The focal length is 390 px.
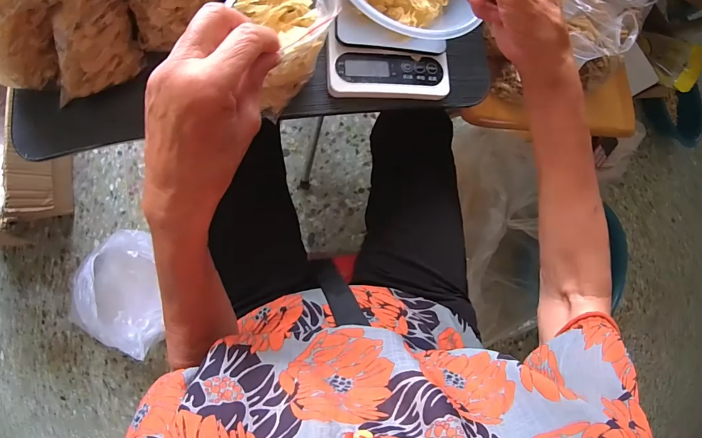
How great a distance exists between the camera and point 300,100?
39.9cm

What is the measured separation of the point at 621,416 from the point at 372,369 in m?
0.20

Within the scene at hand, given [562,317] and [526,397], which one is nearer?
[526,397]

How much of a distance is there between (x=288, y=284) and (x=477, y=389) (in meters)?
0.25

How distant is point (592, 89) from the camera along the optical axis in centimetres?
54.3

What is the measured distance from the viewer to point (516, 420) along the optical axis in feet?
0.78

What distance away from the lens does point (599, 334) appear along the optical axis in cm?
25.7

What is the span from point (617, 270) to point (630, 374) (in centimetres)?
94.0

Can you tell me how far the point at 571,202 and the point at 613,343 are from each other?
0.13m

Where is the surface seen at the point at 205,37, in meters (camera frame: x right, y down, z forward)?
(-0.083, -0.102, 0.189)

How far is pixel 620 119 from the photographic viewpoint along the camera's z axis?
610mm

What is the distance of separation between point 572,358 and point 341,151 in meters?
0.76

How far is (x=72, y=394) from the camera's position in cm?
80.7

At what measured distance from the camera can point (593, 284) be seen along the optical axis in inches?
11.83

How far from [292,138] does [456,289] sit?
0.57 meters

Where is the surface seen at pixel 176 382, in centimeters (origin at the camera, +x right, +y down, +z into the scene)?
(-14.3, 13.3, 27.1)

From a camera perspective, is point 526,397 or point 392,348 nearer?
point 526,397

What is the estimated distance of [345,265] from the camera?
56.3 centimetres

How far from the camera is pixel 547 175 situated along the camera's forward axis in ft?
1.01

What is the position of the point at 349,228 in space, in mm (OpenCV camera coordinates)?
(-3, 23, 938)
